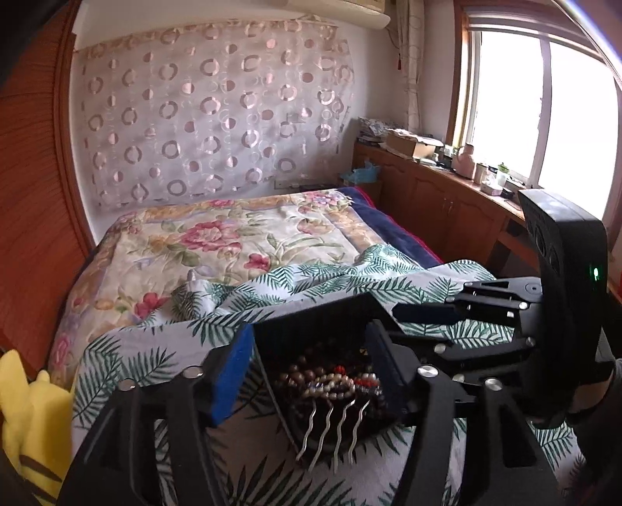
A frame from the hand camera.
Ranking pixel (x=393, y=169) and pixel (x=359, y=230) by distance from the camera, which comes out farther?
1) pixel (x=359, y=230)
2) pixel (x=393, y=169)
Answer: 2
camera to pixel (x=411, y=99) distance pls
1) 0.83m
2) 2.87m
3) 1.54m
Answer: 3
So how far away from us is pixel (x=305, y=186) in this picture?
1) 1.10m
2) 2.04m
Answer: 2
Camera distance of pixel (x=421, y=216)?
1) 0.96m
2) 0.60m
3) 1.52m
Answer: 3
how far pixel (x=348, y=148) from pixel (x=393, y=169)
1) 2.19m
2) 1.12m
3) 4.32m
4) 0.57m
Answer: 4
Where along the depth axis is pixel (x=252, y=158), counting from the camera?
1) 0.69m
2) 1.10m
3) 1.77m
4) 0.43m
Answer: 3
